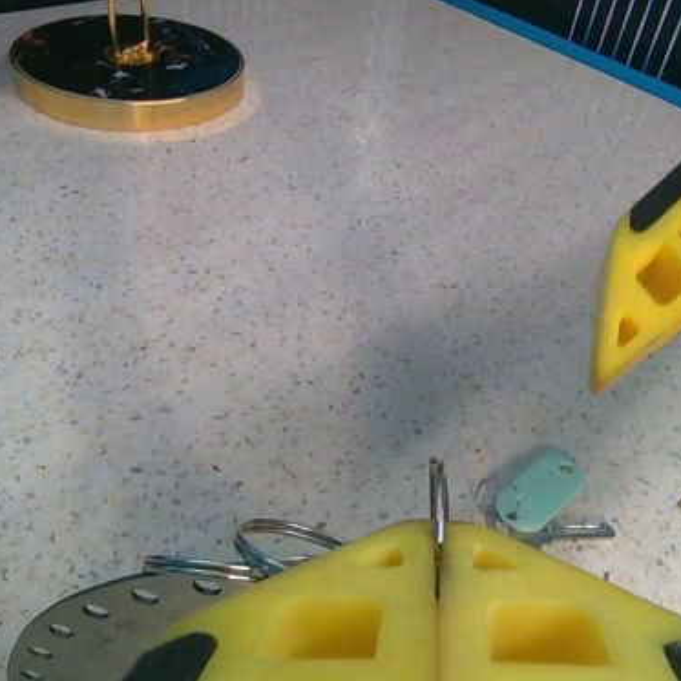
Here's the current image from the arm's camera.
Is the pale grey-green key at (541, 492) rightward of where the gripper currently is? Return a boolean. True
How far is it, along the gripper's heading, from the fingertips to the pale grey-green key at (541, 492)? Looks like 6.2in.
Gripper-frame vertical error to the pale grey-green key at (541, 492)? The gripper should go 5.1in down.
